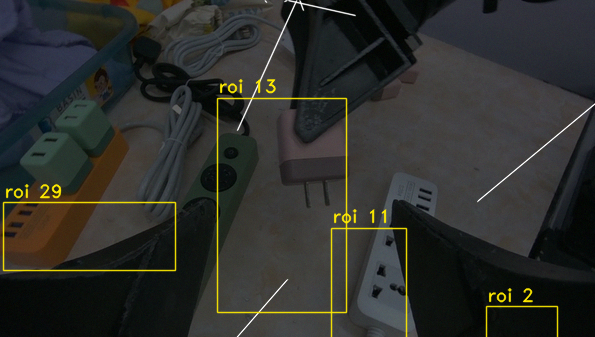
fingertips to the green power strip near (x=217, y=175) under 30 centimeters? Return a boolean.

true

